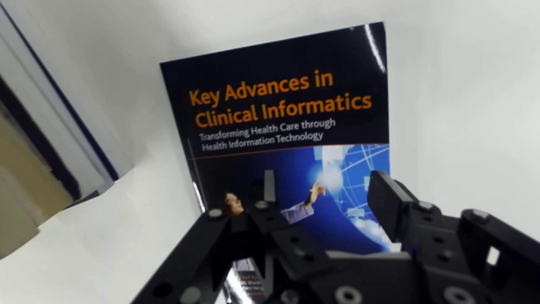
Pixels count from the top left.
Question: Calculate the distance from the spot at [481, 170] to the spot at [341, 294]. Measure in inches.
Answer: 7.7 inches.

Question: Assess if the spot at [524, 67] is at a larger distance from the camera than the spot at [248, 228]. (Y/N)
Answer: Y.

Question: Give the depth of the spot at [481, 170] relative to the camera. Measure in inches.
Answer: 8.3 inches.

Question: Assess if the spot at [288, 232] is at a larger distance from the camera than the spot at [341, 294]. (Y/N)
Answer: Y.

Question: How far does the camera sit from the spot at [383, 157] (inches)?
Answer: 8.3 inches.

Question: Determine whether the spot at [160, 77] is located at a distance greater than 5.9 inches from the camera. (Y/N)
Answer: Y.

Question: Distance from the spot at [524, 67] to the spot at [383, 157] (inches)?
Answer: 3.9 inches.

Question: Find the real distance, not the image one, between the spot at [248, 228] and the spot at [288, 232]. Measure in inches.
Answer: 0.9 inches.

